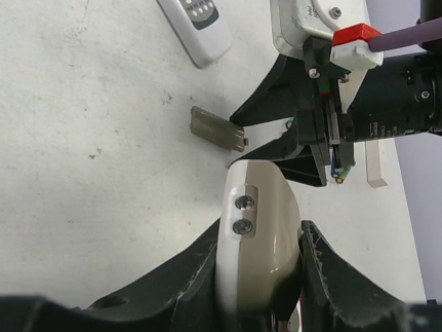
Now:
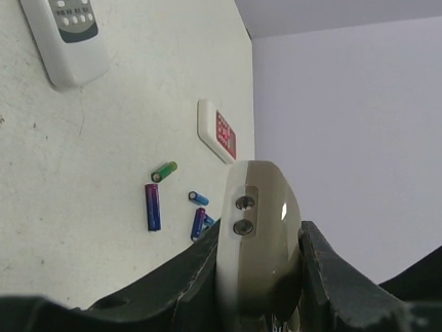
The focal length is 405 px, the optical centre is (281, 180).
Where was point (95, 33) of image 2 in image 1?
[217, 16]
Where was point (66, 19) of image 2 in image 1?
[194, 11]
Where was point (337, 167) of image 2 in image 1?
out of view
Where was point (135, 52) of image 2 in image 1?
[252, 24]
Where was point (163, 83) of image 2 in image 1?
hidden
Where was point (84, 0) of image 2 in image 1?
out of view
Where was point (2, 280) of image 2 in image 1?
[194, 208]
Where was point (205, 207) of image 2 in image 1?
hidden
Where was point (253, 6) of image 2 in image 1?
out of view
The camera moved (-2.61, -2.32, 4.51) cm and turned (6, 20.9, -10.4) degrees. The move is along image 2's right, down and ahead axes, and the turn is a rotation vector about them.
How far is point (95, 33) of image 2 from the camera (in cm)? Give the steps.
In image 1: (217, 16)
Lens distortion: small
With the camera's turn undone = (217, 16) rotated by (-6, -20.9, 10.4) degrees = (87, 24)
Shift in y = 24 − 33 = -9 px, too small to triangulate
Estimated depth ≈ 27.6 cm
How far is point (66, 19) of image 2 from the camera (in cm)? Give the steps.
In image 1: (194, 11)
Lens distortion: small
With the camera's turn undone = (194, 11) rotated by (-6, -20.9, 10.4) degrees = (61, 11)
Shift in y = 11 − 19 = -8 px, too small to triangulate
Estimated depth ≈ 24.2 cm
